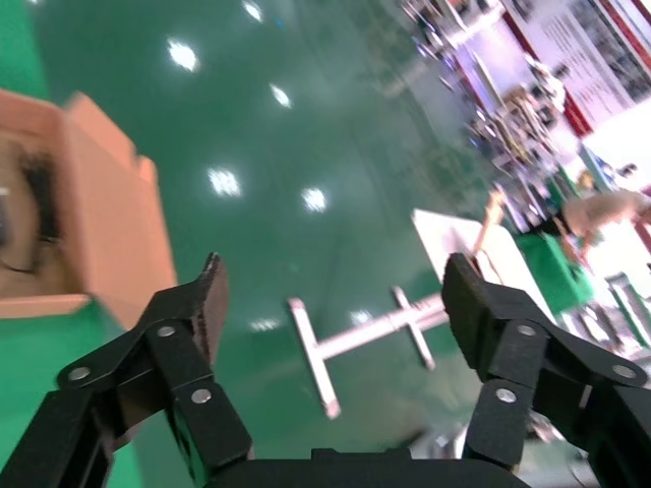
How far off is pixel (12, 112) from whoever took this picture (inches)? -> Close to 18.9 in.
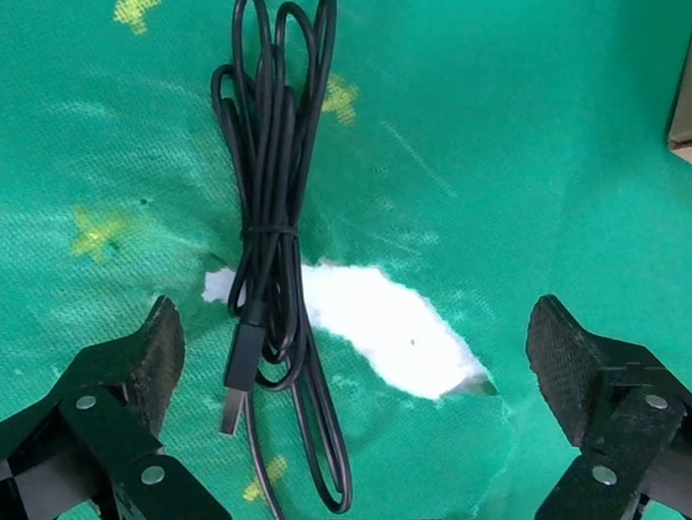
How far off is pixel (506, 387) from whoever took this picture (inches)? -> Close to 7.3 in.
